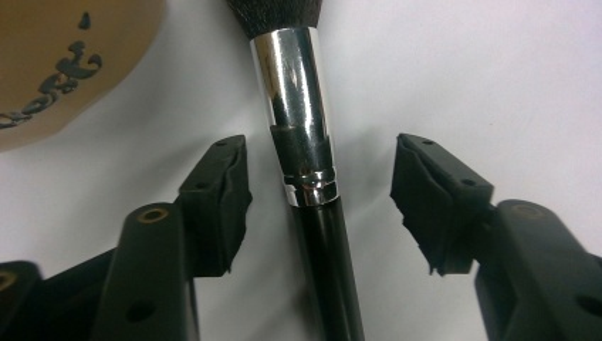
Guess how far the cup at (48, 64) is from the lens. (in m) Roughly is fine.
The camera is separated from the cup at (48, 64) by 0.06m.
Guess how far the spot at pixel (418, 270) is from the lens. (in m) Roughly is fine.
The camera is separated from the spot at pixel (418, 270) by 0.12m.
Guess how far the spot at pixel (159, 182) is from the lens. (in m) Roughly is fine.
The camera is separated from the spot at pixel (159, 182) by 0.11m.
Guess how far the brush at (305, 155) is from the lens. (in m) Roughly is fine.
The camera is separated from the brush at (305, 155) by 0.09m.
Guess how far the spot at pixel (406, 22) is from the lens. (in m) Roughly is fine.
The camera is separated from the spot at pixel (406, 22) by 0.11m.
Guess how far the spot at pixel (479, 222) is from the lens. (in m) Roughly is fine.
The camera is separated from the spot at pixel (479, 222) by 0.07m.
